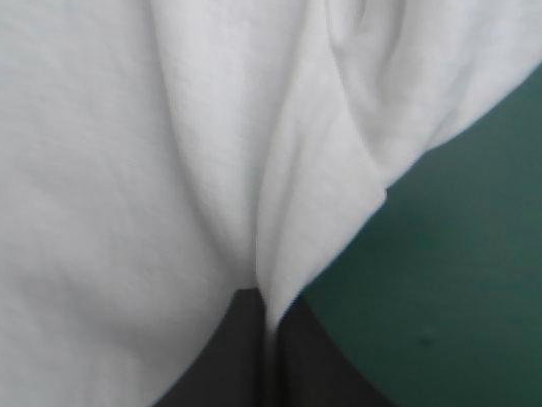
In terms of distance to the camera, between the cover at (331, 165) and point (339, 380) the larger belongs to the cover at (331, 165).
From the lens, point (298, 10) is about 13.1 centimeters away.
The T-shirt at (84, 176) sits 14.3 centimeters from the camera.
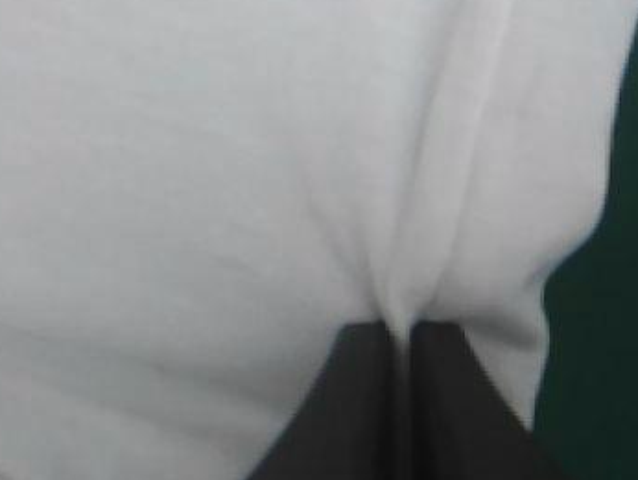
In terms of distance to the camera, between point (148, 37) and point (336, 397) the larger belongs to point (148, 37).
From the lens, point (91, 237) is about 16.2 centimeters away.
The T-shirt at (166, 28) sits 15.4 centimeters from the camera.
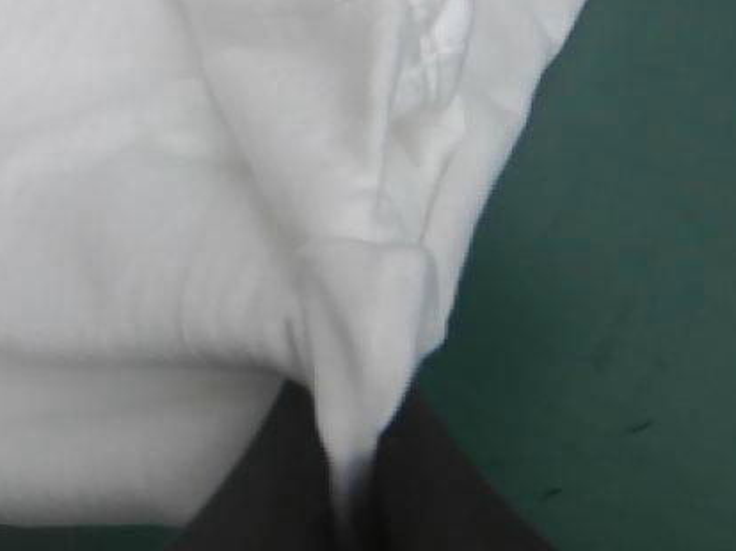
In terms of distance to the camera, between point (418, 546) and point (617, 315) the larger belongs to point (617, 315).
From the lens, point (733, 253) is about 26.9 centimeters away.
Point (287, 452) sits 9.5 centimeters from the camera.
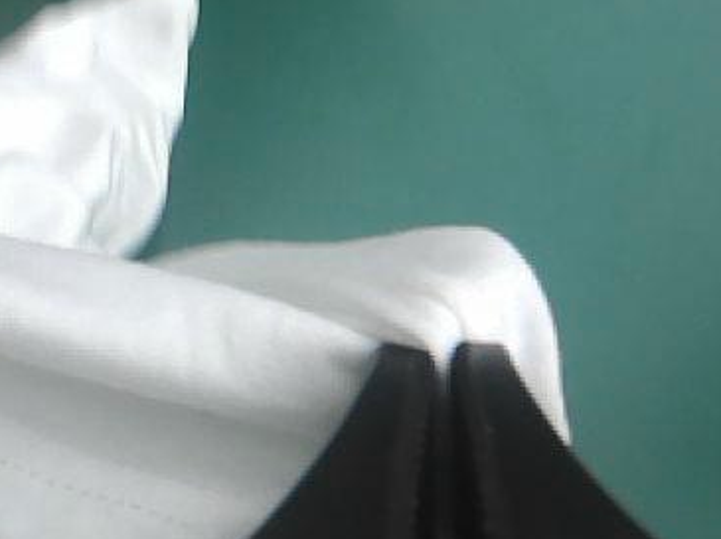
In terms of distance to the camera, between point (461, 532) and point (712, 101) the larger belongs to point (712, 101).
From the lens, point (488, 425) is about 9.7 centimeters away.
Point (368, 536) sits 8.1 centimeters from the camera.
